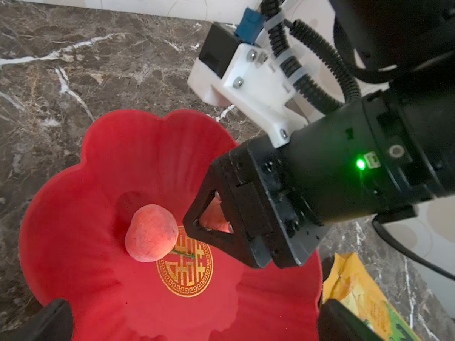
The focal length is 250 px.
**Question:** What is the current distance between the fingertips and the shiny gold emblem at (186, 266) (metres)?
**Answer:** Close to 0.142 m.

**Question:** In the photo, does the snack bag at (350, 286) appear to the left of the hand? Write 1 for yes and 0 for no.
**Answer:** 0

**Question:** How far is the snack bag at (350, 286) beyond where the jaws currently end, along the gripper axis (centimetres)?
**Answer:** Roughly 15.2 cm ahead of the tips.

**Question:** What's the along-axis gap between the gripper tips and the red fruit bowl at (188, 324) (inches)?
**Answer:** 2.8 in forward.

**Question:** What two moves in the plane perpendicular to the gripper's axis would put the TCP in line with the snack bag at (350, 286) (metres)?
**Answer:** Move the gripper 0.189 m right and 0.170 m down.

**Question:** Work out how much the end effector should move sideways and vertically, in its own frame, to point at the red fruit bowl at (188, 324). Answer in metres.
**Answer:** Go 0.005 m left and 0.115 m down.

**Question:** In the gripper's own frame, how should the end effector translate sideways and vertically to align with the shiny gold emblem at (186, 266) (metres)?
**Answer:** Move 0.007 m left and 0.092 m down.

